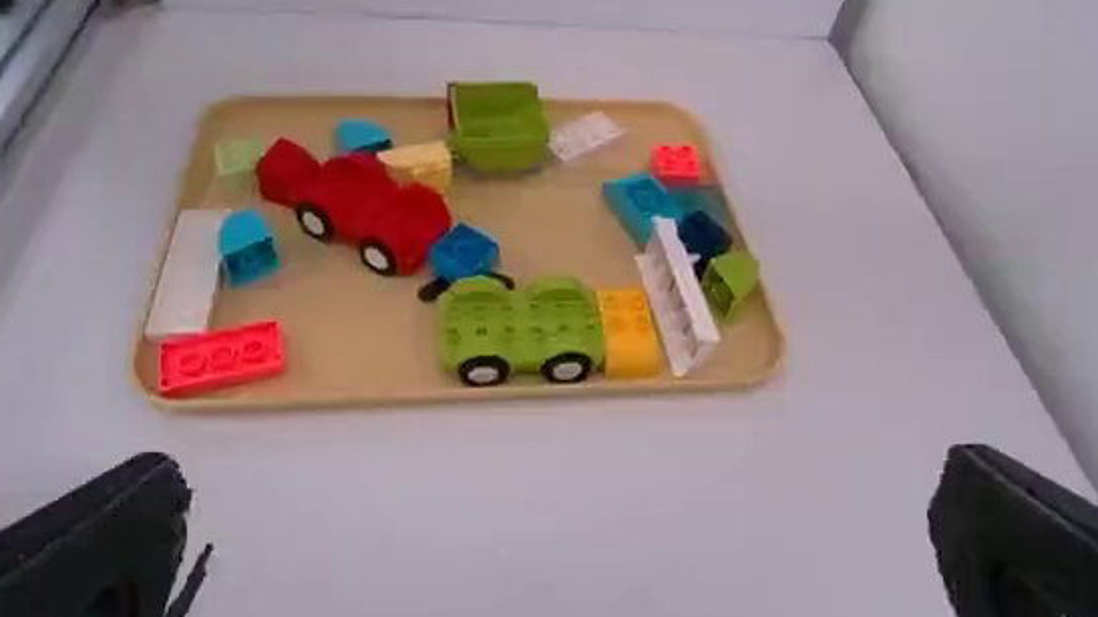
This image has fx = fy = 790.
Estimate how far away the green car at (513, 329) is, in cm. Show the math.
Physical size ≈ 9.2 cm
Edges: (442, 331), (600, 327)
Size in pixels = √((600 − 442)² + (331 − 327)²) = 158 px
Depth = focal length × physical size / size in pixels = 790 × 9.2 / 158 = 46.0 cm
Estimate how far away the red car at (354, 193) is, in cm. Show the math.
Physical size ≈ 6.3 cm
Edges: (329, 239), (375, 156)
Size in pixels = √((375 − 329)² + (239 − 156)²) = 95 px
Depth = focal length × physical size / size in pixels = 790 × 6.3 / 95 = 52.4 cm
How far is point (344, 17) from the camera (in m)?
0.71
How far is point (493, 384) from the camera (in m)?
0.45
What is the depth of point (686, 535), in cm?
40.9
